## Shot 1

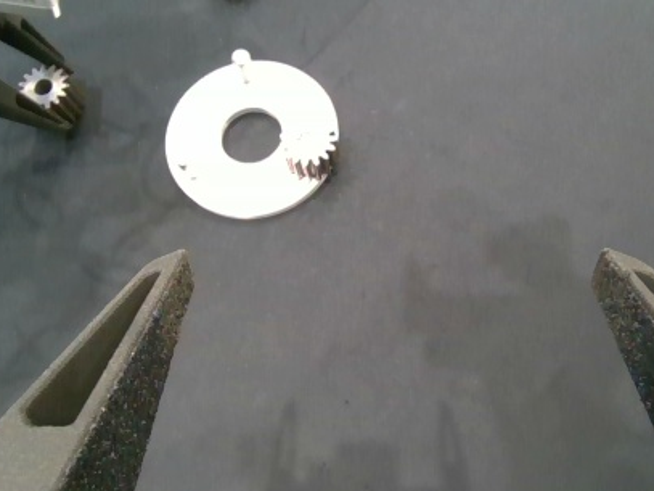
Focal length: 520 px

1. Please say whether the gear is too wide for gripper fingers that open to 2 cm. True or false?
True.
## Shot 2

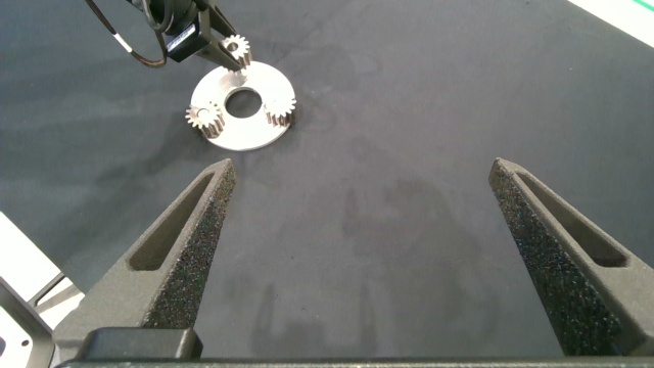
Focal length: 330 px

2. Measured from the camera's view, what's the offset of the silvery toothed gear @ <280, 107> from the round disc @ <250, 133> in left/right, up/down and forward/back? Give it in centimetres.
3.9 cm right, 3.3 cm up, 0.2 cm back.
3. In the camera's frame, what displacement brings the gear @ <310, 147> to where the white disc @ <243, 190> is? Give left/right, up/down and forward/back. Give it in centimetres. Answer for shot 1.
5.3 cm left, 3.0 cm down, 1.2 cm forward.
